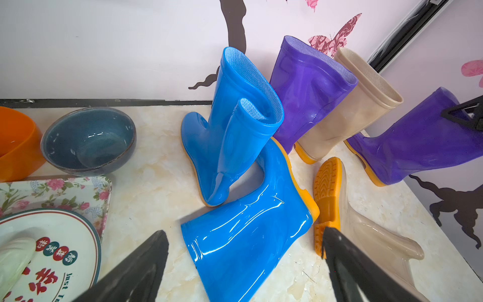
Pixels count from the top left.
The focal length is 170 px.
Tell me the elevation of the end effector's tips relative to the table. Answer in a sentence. The drop is 0.282 metres.
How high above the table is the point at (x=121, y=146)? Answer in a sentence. Its height is 0.022 metres.
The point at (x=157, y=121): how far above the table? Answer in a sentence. It's 0.000 metres up.
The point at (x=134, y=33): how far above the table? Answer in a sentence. It's 0.154 metres up.
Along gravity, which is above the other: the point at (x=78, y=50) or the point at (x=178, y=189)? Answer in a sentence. It's the point at (x=78, y=50).
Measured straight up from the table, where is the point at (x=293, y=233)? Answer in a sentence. Its height is 0.042 metres.
